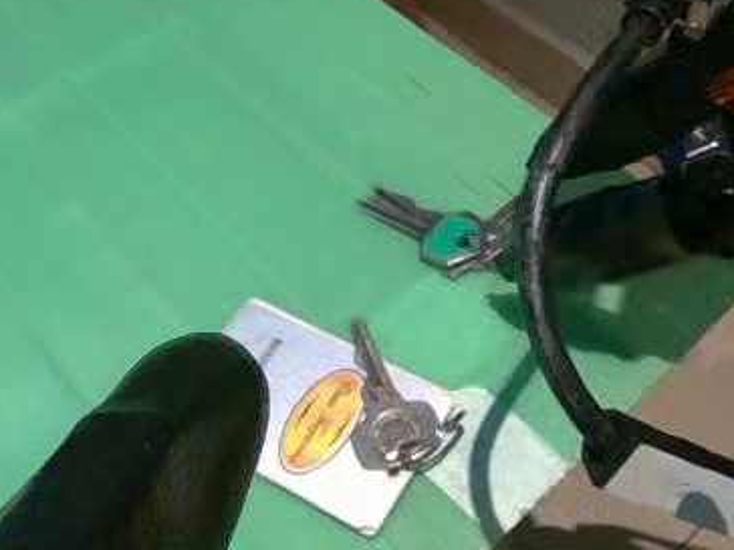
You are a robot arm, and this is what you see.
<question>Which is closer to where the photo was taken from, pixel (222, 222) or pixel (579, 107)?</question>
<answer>pixel (579, 107)</answer>
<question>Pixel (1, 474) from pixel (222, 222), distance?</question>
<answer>~0.110 metres</answer>
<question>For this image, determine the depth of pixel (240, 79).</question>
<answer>~0.352 metres</answer>
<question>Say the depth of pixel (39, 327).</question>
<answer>~0.291 metres</answer>
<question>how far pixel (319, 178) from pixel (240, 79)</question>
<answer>~0.066 metres</answer>
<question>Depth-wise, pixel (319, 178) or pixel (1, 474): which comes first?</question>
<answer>pixel (1, 474)</answer>
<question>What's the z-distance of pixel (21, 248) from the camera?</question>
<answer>~0.312 metres</answer>
